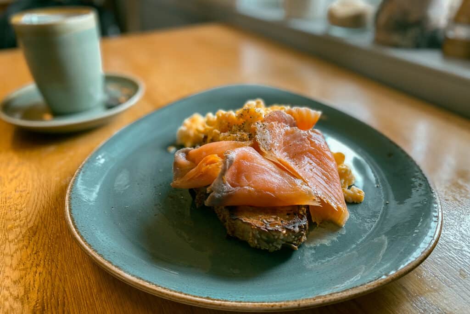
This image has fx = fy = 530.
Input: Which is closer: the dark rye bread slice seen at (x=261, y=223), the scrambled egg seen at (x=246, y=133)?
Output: The dark rye bread slice.
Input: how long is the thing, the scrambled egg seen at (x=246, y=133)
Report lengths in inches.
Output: 5.9 inches.
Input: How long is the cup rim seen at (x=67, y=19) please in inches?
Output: 3.4 inches.
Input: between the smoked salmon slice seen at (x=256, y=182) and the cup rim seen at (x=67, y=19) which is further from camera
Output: The cup rim.
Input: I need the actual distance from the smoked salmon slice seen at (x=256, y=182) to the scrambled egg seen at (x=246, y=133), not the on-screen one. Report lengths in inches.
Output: 2.2 inches.
